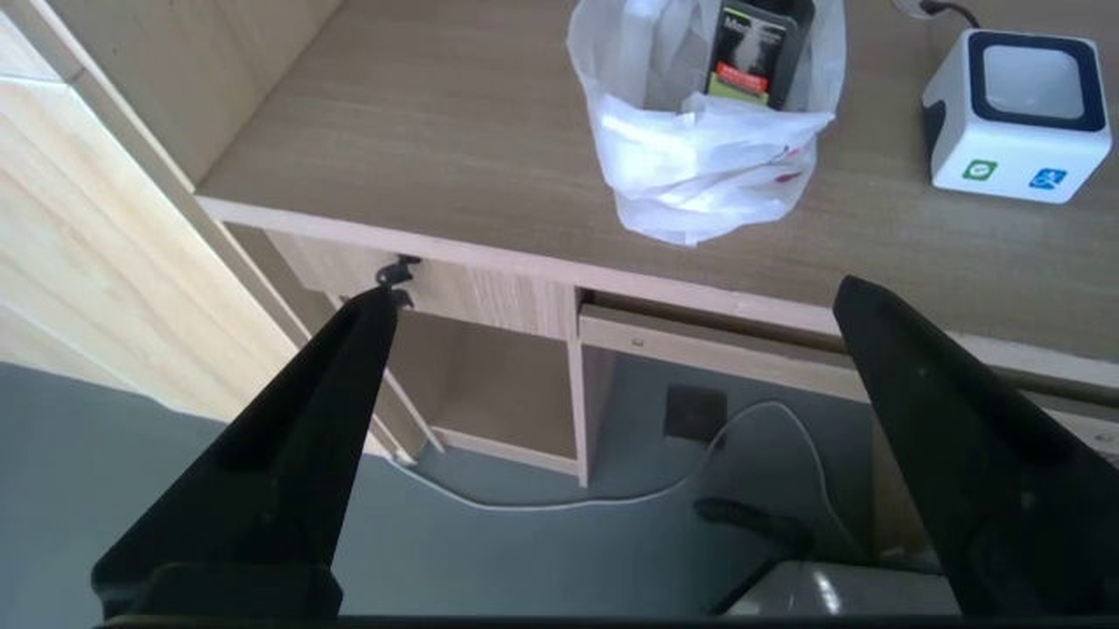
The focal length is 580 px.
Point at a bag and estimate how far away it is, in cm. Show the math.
Pixel: (705, 156)
Opposite edges: (591, 123), (827, 123)
Span in pixels = 827 - 591 = 236 px
Physical span ≈ 15.1 cm
Depth = focal length × physical span / span in pixels = 580 × 15.1 / 236 = 37.1 cm
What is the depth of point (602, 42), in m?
0.462
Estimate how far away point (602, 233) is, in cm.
41.3
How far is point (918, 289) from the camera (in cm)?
37.5
